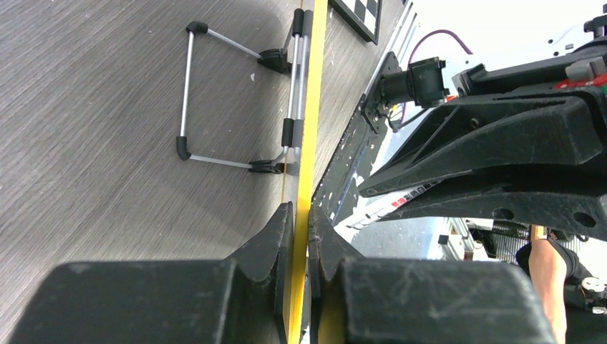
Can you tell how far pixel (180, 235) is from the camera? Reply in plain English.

The camera is 0.329m from pixel (180, 235).

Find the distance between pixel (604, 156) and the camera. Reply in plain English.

I'd estimate 0.114m.

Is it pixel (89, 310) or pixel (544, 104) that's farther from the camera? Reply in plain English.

Pixel (544, 104), I'd say.

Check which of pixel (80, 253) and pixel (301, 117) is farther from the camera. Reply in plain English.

It would be pixel (80, 253).

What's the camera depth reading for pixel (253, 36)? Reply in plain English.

I'd say 0.407m.

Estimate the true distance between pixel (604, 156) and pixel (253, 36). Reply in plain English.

Roughly 0.385m.

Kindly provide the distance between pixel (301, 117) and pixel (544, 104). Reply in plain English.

Looks like 0.101m.

